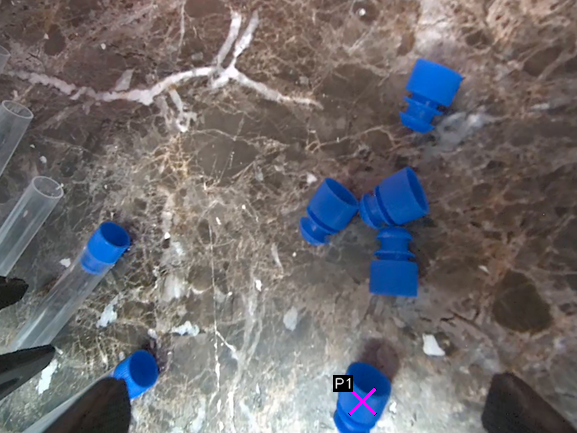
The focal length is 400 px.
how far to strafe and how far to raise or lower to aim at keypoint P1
right 1.9 centimetres, down 2.9 centimetres
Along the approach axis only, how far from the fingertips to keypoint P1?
roughly 1.9 centimetres
